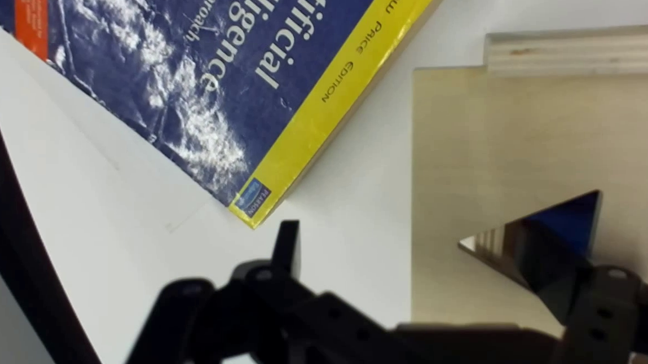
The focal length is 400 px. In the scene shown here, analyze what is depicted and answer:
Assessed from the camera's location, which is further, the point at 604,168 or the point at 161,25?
the point at 161,25

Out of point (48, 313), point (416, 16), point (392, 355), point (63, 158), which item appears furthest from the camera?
point (48, 313)

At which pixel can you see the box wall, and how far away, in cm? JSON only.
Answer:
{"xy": [582, 51], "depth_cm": 13.2}

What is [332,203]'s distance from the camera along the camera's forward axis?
30.3 cm

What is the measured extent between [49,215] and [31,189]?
0.032 metres

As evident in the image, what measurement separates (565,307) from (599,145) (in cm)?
5.9

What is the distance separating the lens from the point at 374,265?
1.011 feet

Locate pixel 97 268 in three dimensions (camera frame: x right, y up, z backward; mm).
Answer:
(-245, -94, -442)

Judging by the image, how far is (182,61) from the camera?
26.0 cm

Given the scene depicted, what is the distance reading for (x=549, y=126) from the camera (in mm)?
146

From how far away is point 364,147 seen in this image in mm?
281

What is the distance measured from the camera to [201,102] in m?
0.265

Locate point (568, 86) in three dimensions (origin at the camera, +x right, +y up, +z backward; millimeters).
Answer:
(86, 33, -141)

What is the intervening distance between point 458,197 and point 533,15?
131 mm

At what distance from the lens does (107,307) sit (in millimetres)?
466

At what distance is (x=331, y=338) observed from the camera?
0.274 feet

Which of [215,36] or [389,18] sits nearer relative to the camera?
[389,18]

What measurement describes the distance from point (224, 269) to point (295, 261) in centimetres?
24.6
